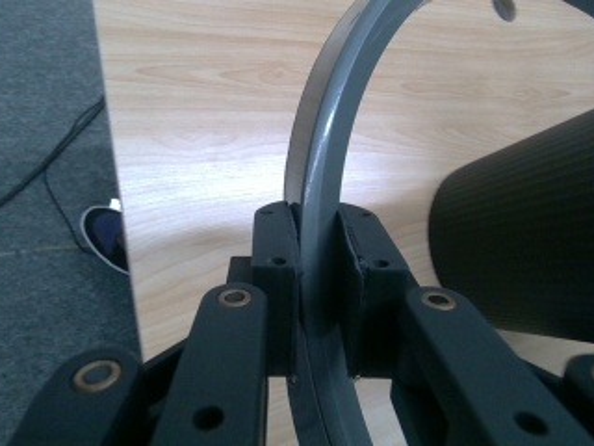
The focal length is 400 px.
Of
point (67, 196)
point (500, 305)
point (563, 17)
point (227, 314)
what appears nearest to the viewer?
point (227, 314)

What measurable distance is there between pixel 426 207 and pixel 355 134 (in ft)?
0.376

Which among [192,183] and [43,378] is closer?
[192,183]

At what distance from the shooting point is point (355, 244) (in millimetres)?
86

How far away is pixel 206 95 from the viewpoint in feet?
1.201

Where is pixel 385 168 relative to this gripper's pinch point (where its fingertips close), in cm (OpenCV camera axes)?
(9.1, -6.1, 33.0)

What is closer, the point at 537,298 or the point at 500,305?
the point at 537,298

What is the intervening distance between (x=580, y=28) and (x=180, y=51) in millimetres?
651

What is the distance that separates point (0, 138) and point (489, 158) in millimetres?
923

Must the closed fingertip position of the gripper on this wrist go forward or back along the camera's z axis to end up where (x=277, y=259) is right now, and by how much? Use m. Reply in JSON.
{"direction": "back", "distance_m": 0.030}

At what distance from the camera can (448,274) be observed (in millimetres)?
432

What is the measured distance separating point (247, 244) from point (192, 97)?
0.465 ft

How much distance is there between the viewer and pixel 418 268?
0.438m

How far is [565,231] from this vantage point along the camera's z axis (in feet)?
1.036

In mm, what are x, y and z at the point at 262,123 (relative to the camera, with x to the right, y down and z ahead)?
(-33, -96, 386)

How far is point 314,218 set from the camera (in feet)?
0.320

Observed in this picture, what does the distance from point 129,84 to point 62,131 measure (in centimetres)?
66.6

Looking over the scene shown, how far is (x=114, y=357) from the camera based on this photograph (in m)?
0.059

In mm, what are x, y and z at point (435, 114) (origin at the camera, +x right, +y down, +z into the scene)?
(165, -130, 490)

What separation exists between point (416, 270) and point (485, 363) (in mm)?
393

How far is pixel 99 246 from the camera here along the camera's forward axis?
0.803m

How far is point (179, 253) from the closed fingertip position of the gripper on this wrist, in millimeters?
244

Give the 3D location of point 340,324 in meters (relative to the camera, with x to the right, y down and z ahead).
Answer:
(0.010, 0.023, 0.093)

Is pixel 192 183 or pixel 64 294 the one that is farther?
pixel 64 294

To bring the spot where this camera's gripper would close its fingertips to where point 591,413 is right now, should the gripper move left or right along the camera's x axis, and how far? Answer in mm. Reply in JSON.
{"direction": "right", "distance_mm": 36}

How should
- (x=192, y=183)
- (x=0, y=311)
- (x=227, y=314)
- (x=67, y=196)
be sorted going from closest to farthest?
1. (x=227, y=314)
2. (x=192, y=183)
3. (x=0, y=311)
4. (x=67, y=196)

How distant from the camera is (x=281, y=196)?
1.253 feet
